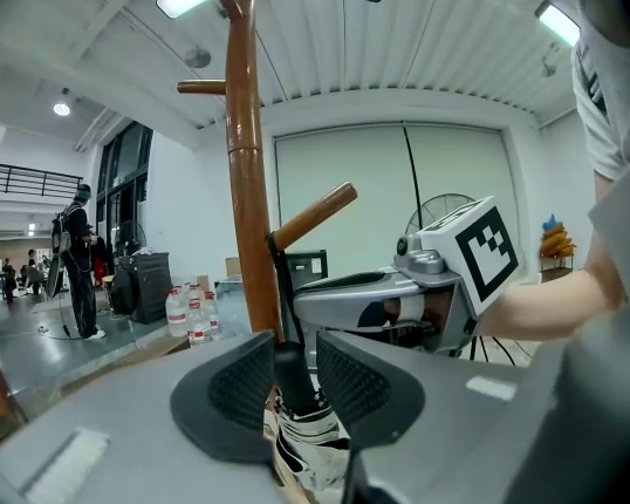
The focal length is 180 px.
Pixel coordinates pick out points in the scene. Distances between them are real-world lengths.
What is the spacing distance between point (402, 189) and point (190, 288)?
104.02 inches

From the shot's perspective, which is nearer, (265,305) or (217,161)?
(265,305)

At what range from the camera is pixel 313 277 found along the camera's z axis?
1243 millimetres

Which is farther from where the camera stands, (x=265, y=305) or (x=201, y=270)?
(x=201, y=270)

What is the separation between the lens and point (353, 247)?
2.001m

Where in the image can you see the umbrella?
(312,450)

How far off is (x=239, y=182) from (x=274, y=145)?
2309mm

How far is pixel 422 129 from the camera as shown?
1.788m

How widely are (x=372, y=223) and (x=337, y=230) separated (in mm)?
405

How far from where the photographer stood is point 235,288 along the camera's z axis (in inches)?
57.36

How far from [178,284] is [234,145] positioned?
8.679ft

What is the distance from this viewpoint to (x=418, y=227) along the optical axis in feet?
4.794

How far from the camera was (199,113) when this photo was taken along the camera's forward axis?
1.569 m

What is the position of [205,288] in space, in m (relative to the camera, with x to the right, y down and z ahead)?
(-1.348, 0.465, 1.927)

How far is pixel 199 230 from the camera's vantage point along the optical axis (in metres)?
2.021

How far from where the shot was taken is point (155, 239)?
2130mm

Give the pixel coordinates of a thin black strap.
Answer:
(285,278)

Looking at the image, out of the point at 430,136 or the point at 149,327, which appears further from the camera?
the point at 430,136

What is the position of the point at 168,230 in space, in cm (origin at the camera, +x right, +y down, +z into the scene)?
(-214.7, -32.1, 208.9)
